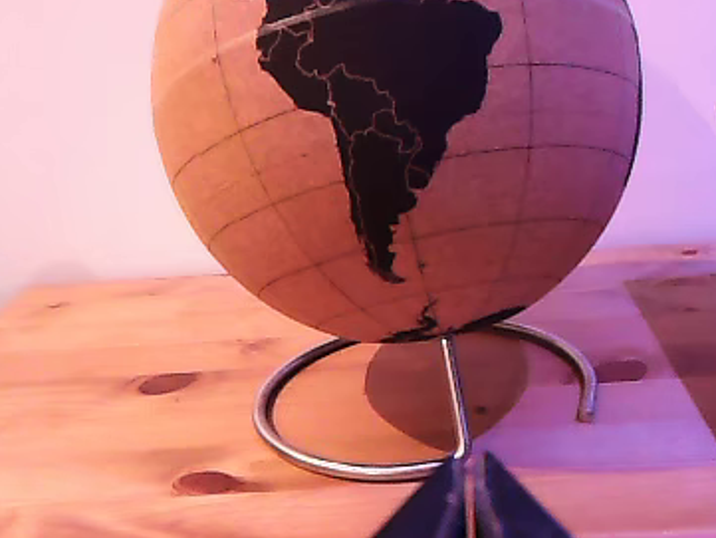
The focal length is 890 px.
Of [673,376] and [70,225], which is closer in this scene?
[673,376]

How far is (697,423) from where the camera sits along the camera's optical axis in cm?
42.9

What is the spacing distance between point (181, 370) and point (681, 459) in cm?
34.8

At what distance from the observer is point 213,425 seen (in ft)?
1.788

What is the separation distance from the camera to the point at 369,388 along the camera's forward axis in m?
0.544

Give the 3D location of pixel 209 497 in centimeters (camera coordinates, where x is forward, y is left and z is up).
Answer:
(47.3, 7.7, -11.9)

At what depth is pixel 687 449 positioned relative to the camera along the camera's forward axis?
413mm

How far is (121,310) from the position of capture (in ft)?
2.475

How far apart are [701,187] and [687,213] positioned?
2.3cm

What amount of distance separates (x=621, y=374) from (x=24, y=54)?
529mm

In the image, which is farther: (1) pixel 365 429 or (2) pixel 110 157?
(2) pixel 110 157

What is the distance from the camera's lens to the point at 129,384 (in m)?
0.621

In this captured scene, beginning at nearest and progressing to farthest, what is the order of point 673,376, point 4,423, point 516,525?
point 516,525 → point 673,376 → point 4,423

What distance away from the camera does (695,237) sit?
2.322 feet

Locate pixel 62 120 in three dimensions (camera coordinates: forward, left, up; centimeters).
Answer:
(75.8, 23.6, 12.0)

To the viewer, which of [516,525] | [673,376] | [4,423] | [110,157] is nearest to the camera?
[516,525]

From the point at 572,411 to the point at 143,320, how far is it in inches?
15.04

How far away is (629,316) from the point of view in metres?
0.549

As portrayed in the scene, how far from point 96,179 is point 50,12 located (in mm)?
133

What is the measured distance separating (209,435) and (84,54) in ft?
1.162

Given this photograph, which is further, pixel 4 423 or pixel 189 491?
pixel 4 423

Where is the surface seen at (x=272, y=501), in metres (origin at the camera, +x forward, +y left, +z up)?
(0.459, 0.043, -0.118)

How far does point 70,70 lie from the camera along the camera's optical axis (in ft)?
2.431
